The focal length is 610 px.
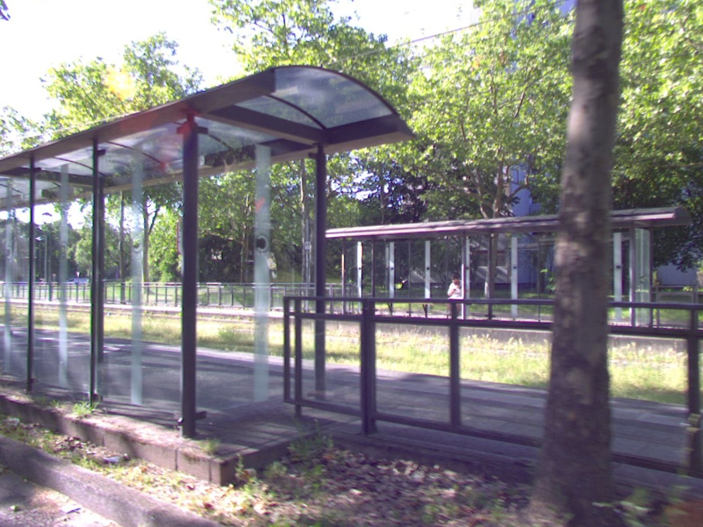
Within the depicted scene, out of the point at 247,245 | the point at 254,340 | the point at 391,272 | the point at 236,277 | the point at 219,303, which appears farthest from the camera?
the point at 236,277

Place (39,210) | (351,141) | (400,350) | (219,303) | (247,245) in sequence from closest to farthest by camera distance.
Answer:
(351,141) → (39,210) → (400,350) → (219,303) → (247,245)

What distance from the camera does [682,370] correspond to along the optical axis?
880 cm

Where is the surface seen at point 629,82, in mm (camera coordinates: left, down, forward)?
(-1252, -791, 2756)

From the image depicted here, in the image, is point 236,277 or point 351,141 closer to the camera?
point 351,141

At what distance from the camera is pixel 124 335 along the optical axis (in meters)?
15.1

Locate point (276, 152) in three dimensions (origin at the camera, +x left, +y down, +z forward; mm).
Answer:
(722, -1044, 5886)

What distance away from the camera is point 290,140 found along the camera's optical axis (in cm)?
588

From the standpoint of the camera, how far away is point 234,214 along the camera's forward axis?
5436cm

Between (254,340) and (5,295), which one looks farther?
(254,340)

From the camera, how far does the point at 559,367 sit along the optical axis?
9197 mm

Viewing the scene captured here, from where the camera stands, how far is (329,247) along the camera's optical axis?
548cm

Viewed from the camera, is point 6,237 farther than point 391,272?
No

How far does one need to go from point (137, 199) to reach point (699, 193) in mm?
43033

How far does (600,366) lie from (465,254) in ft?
27.7

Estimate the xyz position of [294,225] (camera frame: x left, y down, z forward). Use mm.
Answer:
(4234, -2748, 45244)

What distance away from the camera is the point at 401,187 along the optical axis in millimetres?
45969

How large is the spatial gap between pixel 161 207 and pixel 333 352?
115ft

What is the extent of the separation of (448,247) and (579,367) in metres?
31.3

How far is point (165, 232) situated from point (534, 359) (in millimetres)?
51753

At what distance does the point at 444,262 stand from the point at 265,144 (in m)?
35.2

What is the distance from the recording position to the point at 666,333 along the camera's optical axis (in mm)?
12247

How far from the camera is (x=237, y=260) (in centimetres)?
6419
